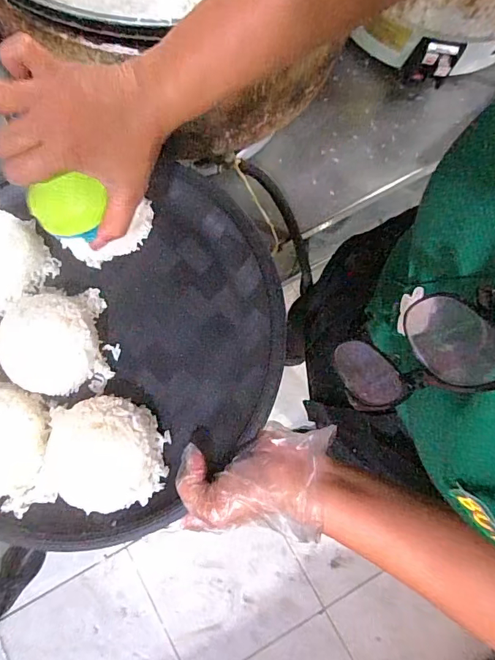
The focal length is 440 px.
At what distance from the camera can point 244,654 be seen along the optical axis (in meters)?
1.208

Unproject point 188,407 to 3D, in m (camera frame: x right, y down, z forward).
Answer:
(-0.052, 0.065, 0.369)

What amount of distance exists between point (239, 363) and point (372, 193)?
0.519 metres

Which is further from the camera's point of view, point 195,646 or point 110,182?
point 195,646

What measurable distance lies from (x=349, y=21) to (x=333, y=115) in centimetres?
54.6

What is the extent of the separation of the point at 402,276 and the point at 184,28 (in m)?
0.355

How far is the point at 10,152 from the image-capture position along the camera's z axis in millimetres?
286

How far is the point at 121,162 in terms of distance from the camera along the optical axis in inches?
12.22

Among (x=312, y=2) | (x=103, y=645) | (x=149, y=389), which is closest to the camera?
(x=312, y=2)

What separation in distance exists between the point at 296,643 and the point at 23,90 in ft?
4.684

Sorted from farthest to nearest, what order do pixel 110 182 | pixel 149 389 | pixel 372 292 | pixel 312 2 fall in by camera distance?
pixel 372 292, pixel 149 389, pixel 110 182, pixel 312 2

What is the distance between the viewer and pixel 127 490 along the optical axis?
1.101 feet

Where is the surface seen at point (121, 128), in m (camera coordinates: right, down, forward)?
(-0.090, -0.143, 0.301)

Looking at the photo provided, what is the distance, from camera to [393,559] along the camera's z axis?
0.313m

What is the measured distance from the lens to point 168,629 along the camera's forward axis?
121.1cm

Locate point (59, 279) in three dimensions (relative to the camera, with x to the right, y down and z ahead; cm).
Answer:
(-17.5, -4.8, 38.9)

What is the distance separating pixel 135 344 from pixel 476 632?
322 mm

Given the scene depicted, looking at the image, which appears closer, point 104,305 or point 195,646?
point 104,305

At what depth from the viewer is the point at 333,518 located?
1.043 ft

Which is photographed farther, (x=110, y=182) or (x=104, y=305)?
(x=104, y=305)

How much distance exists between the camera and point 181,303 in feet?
1.297

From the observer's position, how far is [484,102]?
834mm

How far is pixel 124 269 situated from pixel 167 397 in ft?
0.411
